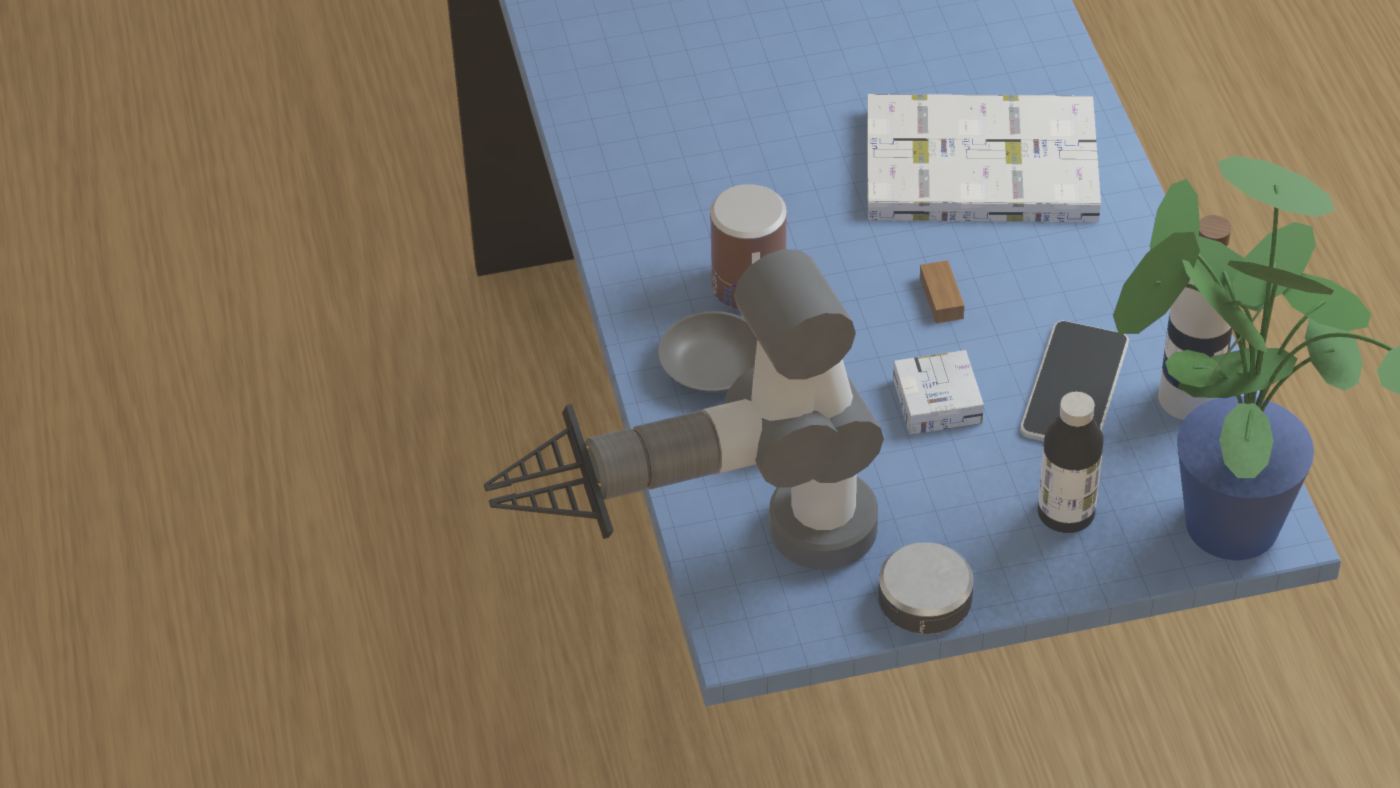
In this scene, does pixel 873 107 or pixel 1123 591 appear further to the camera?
pixel 873 107

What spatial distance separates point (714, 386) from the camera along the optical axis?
301.9 cm

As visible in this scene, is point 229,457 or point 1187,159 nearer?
point 229,457

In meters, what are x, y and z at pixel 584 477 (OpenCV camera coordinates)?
(-0.099, 0.072, 2.692)

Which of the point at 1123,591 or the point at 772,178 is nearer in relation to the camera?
the point at 1123,591

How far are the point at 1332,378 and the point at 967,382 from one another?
15.47 inches

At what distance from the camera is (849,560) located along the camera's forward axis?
9.399 feet

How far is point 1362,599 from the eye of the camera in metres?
3.941

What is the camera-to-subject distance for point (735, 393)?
9.045 feet

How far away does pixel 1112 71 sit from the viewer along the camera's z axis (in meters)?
4.608

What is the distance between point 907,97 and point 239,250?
4.698ft

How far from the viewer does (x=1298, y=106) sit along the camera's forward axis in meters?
4.550

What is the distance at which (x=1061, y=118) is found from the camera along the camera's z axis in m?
3.230

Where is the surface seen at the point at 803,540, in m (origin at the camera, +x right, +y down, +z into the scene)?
(0.094, 0.133, 2.849)

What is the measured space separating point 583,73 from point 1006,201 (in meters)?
0.490

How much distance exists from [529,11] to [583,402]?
0.900 meters

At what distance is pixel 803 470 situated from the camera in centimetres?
275.1
